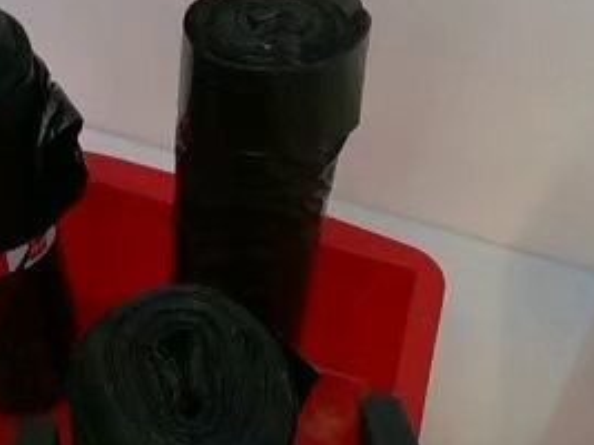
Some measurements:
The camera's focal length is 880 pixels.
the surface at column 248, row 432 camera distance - 14 cm
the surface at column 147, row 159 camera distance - 42 cm
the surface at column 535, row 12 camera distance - 33 cm
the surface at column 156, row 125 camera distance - 42 cm
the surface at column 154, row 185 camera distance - 30 cm
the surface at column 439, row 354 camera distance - 37 cm
